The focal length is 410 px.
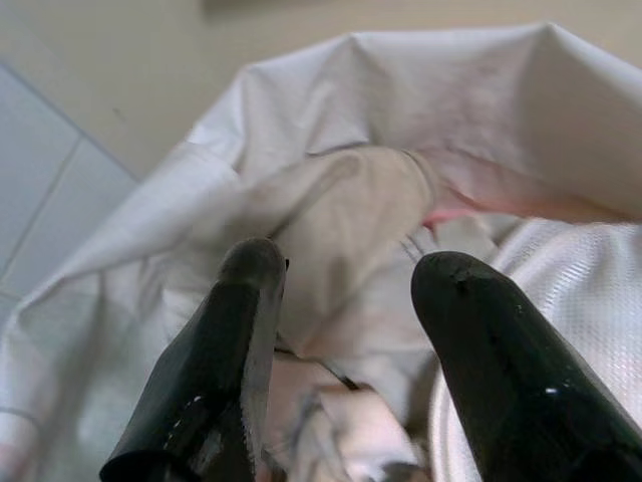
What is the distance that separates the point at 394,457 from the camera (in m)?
0.165

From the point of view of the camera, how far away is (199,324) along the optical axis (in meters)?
0.067

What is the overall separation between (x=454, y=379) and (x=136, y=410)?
57mm

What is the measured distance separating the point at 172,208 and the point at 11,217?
0.820 feet

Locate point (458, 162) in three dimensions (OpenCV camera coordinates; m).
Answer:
(0.077, -0.042, 0.225)

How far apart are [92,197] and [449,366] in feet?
1.454

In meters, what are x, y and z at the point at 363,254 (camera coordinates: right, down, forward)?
(0.022, 0.009, 0.206)

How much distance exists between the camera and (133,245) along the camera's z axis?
0.195m

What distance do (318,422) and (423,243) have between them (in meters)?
0.105

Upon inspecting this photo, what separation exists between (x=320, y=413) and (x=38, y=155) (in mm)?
365

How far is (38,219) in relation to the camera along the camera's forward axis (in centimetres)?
37.8

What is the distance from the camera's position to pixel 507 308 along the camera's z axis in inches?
2.75

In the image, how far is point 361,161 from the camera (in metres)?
0.217

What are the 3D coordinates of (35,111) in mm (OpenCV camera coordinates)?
(-233, -102, 329)

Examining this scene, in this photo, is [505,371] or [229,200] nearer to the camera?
[505,371]

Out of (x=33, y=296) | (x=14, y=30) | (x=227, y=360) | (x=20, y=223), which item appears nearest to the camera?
(x=227, y=360)

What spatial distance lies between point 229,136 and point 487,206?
5.79 inches

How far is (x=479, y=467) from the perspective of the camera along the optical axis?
0.072 m

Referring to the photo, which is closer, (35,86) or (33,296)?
(33,296)

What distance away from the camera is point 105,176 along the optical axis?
38.8cm

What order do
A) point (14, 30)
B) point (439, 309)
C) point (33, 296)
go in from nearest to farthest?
1. point (439, 309)
2. point (33, 296)
3. point (14, 30)

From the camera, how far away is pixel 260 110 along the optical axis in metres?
0.211

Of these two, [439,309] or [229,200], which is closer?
[439,309]
